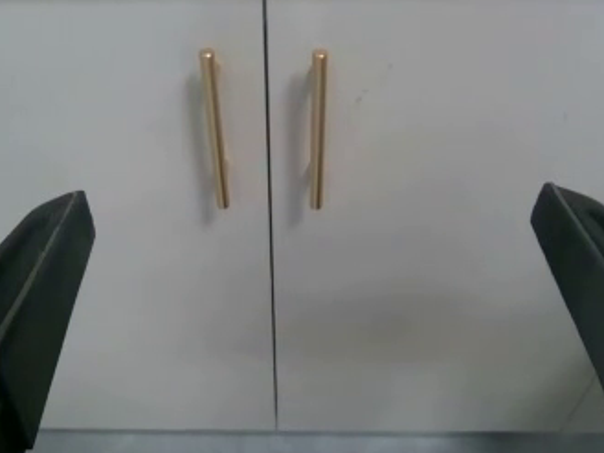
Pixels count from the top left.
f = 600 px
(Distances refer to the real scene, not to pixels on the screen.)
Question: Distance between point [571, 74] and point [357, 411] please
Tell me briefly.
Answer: 45 centimetres

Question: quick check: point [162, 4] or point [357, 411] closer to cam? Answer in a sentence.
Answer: Point [162, 4] is closest.

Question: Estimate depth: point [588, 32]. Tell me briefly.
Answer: About 39 centimetres from the camera.

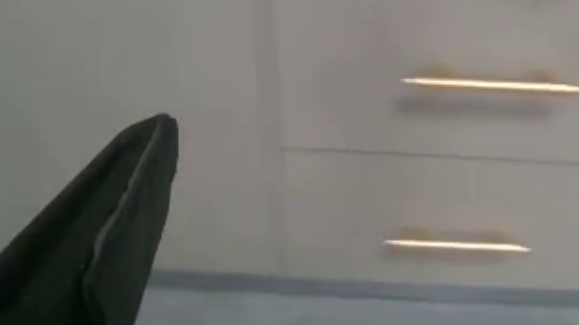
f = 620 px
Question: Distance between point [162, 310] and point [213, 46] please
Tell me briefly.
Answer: 38 centimetres

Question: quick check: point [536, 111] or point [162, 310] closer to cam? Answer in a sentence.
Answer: Point [536, 111] is closest.

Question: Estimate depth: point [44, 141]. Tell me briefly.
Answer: About 63 centimetres from the camera.

